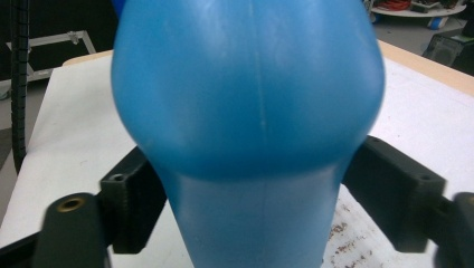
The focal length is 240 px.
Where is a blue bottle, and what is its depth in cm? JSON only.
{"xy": [247, 77], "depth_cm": 4.6}
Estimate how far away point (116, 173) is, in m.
0.071
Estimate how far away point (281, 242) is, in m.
0.074
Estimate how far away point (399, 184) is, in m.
0.069
